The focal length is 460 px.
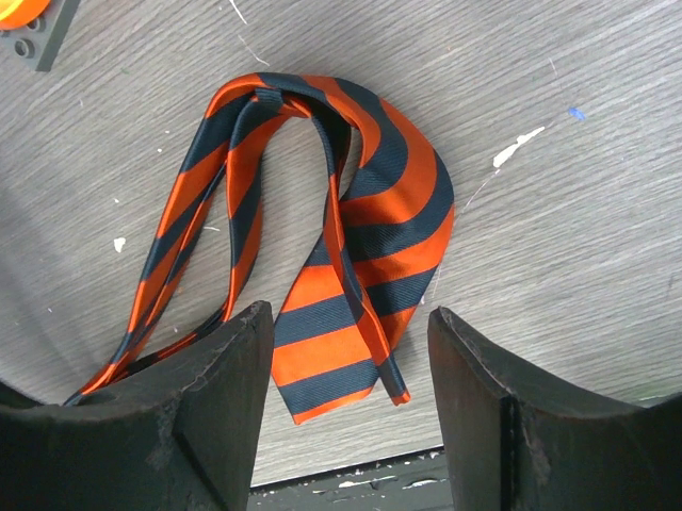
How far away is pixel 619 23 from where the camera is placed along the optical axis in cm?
18.6

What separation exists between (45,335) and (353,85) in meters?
0.28

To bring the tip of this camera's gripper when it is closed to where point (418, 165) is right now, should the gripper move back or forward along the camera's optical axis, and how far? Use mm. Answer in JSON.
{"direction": "forward", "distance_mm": 52}

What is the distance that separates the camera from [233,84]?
20.8cm

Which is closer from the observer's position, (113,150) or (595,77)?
(595,77)

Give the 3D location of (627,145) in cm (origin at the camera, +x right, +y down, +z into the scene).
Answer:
(12.7, -4.9, 19.9)

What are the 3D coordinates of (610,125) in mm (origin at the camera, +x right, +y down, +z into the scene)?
(119, -58, 198)

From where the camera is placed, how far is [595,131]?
0.20 metres

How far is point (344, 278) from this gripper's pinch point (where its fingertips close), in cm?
6.5

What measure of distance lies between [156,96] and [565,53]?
20.1 centimetres

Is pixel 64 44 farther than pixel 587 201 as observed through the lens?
Yes

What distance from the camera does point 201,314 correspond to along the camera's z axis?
0.29 m

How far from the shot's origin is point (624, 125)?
0.20m

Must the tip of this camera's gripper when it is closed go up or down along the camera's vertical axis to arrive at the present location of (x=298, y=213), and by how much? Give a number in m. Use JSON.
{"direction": "up", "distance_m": 0.042}

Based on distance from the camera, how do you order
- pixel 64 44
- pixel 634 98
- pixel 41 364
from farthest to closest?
pixel 41 364 > pixel 64 44 > pixel 634 98

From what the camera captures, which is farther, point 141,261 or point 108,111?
point 141,261

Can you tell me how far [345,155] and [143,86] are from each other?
0.384ft

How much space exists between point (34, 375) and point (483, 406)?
0.36 meters

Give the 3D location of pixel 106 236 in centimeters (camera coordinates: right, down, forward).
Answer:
(-14.3, -1.1, 28.6)

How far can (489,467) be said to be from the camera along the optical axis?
0.270 feet

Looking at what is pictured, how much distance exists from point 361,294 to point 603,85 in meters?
0.14

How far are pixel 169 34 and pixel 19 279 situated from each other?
7.81 inches

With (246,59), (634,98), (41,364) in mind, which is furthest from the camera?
(41,364)

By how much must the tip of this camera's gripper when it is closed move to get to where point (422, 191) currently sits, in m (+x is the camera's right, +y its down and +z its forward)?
(0.034, -0.049, 0.056)

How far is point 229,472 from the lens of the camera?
101 mm

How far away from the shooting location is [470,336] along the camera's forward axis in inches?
4.40

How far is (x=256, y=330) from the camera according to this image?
12.6cm
